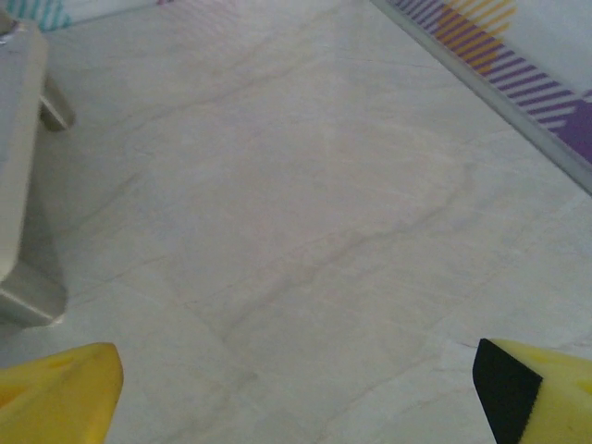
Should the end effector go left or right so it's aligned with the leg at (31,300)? left
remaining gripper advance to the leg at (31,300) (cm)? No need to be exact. 6
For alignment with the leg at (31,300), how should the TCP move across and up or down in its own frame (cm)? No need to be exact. 12 to the left, 3 down
